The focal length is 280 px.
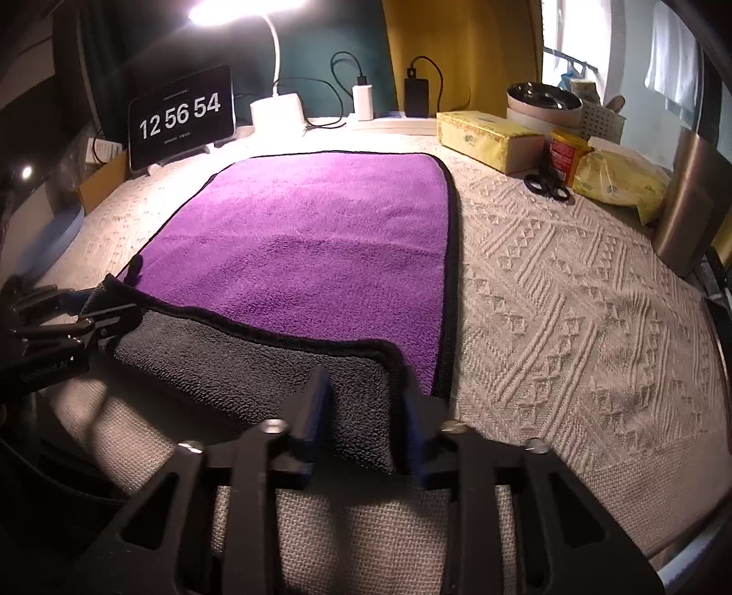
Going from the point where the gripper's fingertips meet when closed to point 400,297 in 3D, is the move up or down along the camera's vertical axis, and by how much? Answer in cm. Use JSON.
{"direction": "up", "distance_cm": 3.8}

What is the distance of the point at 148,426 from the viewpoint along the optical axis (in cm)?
11.4

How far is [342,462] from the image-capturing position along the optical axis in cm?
10.6

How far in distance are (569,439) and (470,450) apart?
8.4 centimetres

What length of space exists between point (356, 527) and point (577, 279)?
20.9 centimetres

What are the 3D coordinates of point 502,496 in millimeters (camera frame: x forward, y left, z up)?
(88, -60, -84)

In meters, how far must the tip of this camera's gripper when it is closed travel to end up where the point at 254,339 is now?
0.062

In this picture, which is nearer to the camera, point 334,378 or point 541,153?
point 334,378

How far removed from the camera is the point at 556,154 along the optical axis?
250 millimetres

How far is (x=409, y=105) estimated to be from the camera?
1.183ft

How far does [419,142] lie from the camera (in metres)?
0.355

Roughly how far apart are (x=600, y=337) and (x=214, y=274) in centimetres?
26.7

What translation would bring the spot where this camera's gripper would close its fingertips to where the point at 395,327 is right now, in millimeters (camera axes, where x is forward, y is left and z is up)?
(19, -16, 22)

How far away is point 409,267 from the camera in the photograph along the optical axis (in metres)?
0.177

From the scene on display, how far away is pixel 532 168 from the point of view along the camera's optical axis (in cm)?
28.2

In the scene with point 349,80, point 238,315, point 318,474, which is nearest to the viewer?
point 318,474

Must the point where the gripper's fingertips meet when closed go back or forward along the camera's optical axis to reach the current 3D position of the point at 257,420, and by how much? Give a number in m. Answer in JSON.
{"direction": "back", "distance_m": 0.025}

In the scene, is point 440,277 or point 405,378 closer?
point 405,378

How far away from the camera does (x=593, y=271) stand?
167 mm

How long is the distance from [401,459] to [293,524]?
55mm

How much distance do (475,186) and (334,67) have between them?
346 millimetres

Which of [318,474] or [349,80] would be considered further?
[349,80]

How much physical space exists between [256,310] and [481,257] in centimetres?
15.3

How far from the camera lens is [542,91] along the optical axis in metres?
0.273

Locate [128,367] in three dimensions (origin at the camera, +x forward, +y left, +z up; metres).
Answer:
(0.123, 0.141, -0.041)

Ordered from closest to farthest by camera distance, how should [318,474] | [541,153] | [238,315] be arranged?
1. [318,474]
2. [238,315]
3. [541,153]

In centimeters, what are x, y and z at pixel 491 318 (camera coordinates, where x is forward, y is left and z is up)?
(15.1, -7.4, -1.1)
